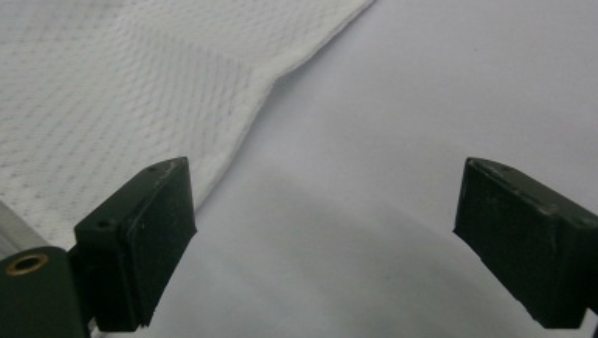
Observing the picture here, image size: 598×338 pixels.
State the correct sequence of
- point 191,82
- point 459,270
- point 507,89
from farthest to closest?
point 191,82, point 507,89, point 459,270

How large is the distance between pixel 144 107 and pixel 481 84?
6.04 inches

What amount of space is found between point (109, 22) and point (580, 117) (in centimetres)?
23.6

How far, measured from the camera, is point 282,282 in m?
0.118

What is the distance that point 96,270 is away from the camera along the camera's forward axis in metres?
0.062

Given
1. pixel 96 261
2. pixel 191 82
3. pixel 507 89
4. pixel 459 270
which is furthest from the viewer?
pixel 191 82

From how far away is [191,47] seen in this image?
0.566 feet

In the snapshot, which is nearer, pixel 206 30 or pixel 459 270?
pixel 459 270

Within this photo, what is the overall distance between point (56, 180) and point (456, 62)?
7.16 inches

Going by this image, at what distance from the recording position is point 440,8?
0.552 ft

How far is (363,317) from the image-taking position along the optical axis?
0.359 feet

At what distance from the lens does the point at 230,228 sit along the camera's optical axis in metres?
0.130

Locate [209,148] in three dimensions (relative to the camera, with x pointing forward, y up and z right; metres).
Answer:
(0.144, 0.009, -0.038)

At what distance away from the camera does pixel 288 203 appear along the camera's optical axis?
0.430 feet

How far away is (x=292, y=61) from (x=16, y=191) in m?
0.128

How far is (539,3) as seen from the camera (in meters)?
0.162

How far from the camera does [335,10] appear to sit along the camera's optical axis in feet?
0.565

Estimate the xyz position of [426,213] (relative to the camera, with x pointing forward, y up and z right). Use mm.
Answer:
(122, -16, 47)

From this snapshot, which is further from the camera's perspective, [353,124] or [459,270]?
[353,124]

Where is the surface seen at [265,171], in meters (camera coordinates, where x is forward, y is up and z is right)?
(0.139, -0.001, -0.014)

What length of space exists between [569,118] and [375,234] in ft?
0.305

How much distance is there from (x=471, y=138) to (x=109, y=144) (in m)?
0.155

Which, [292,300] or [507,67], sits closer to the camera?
[292,300]
